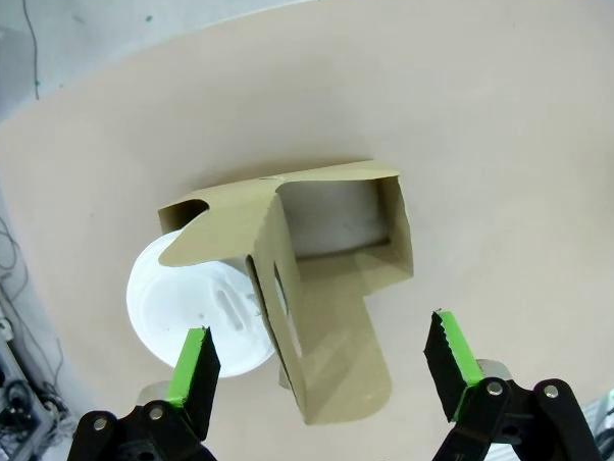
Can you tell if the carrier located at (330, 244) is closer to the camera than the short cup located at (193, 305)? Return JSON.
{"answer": false}
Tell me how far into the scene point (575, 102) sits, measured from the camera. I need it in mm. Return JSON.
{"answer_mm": 319}
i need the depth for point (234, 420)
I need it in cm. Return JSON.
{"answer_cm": 41.9}
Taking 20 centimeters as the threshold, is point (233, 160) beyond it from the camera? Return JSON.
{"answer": true}
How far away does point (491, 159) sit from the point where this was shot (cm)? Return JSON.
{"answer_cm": 33.8}
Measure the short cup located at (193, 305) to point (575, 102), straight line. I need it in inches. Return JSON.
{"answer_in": 16.8}
